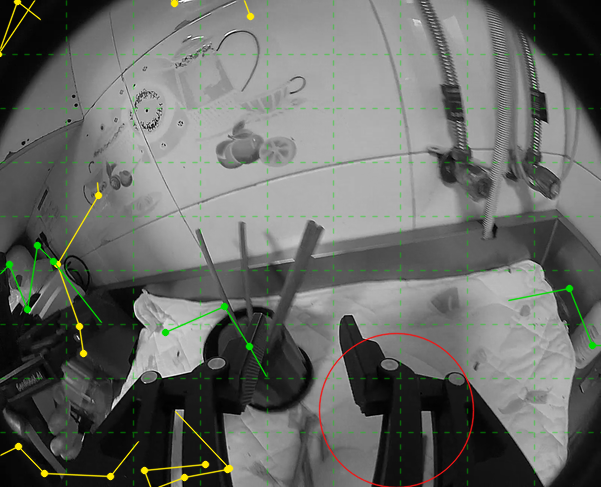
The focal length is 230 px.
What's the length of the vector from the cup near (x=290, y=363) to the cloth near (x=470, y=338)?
25 centimeters

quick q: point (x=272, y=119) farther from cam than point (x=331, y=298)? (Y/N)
N

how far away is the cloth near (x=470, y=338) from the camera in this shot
24 centimeters

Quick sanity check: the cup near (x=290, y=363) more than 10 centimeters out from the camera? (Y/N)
Y

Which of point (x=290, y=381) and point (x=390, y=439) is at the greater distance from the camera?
Point (x=290, y=381)

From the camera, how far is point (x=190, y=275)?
37 centimeters

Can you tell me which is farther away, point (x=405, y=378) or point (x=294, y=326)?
Point (x=294, y=326)

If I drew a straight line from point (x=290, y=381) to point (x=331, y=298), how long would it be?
14 centimeters

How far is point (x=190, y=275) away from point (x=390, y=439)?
39 centimeters

